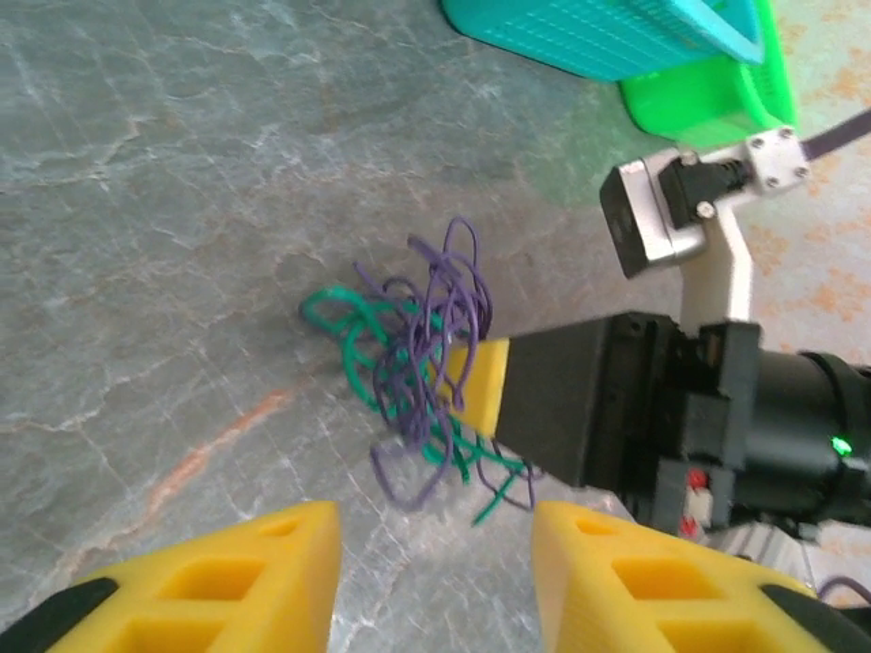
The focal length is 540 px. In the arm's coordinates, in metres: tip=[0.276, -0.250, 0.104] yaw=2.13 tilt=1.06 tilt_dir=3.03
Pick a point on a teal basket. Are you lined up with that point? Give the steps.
Teal basket: at (600, 40)
Where the gripper would land if lowered vertically: (201, 513)
Gap right in the picture ≈ 0.181 m
Gap up in the picture ≈ 0.261 m
Picture right, in the arm's axes = (cos(yaw), sin(yaw)) = (cos(2.13), sin(2.13)) = (-0.531, 0.848)
Picture up, in the arm's axes = (-sin(yaw), cos(yaw)) = (-0.848, -0.531)
Move = gap right × picture right + gap up × picture up = 0.181 × (-0.531, 0.848) + 0.261 × (-0.848, -0.531) = (-0.317, 0.015) m
Target = tip + move = (0.276, -0.250) + (-0.317, 0.015) = (-0.041, -0.235) m
Length of the move = √((-0.317)² + 0.015²) = 0.317 m
Lined up (within 0.02 m)? 0.317 ≥ 0.02, so no
